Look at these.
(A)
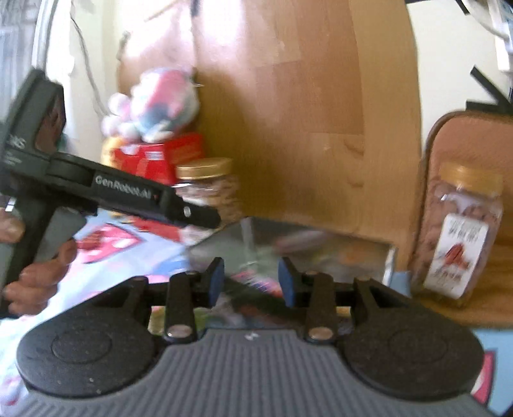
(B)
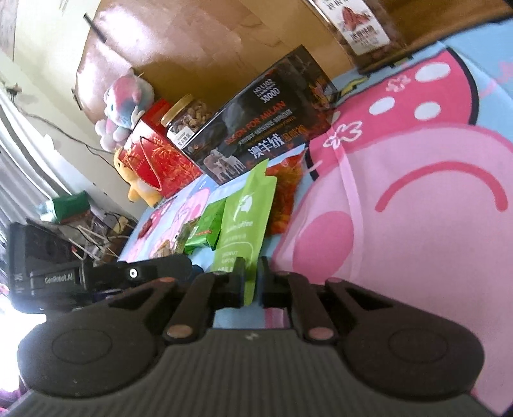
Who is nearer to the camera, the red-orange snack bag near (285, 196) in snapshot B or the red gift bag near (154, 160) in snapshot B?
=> red-orange snack bag
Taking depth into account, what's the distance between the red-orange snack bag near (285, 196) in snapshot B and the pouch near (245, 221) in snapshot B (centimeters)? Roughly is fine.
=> 4
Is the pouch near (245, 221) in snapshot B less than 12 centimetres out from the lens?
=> No.
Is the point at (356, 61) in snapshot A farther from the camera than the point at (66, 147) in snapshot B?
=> No.
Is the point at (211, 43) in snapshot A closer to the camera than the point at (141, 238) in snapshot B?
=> Yes.
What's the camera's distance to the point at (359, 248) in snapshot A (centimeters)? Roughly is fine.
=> 23
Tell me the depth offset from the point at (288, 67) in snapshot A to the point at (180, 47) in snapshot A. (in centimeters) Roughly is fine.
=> 10
